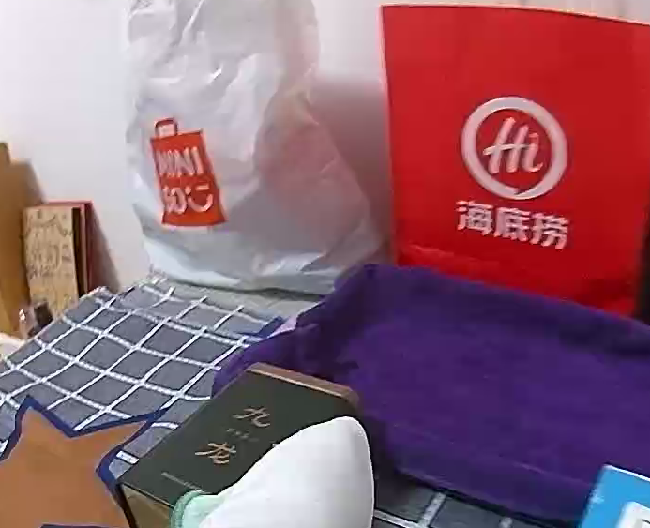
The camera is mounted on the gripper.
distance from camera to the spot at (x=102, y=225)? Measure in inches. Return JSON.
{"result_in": 35.1}
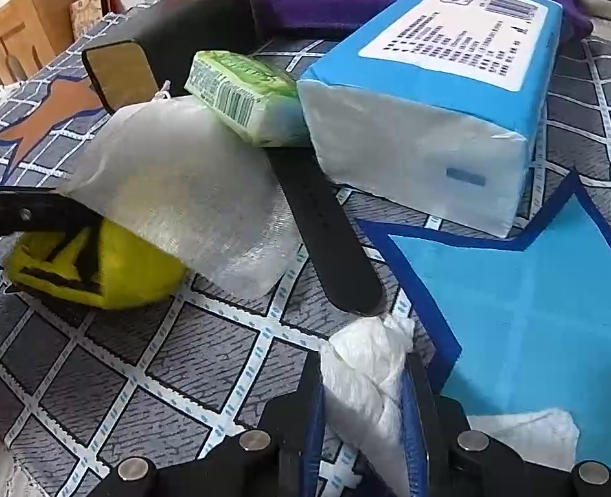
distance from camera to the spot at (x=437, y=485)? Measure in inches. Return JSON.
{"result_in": 2.4}
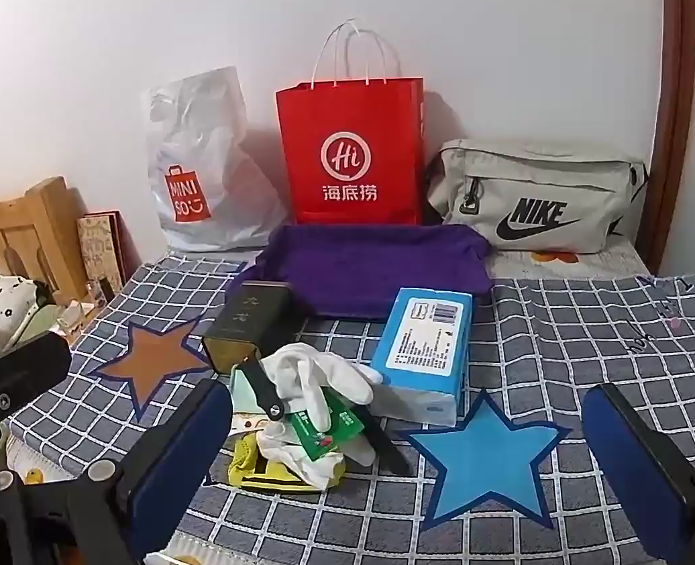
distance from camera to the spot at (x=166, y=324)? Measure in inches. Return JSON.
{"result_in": 22.8}
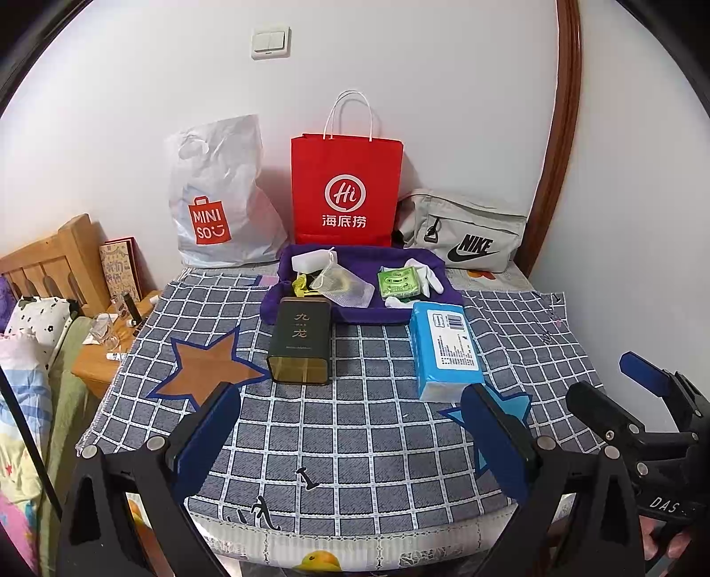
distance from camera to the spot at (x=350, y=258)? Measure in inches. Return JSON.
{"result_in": 23.7}
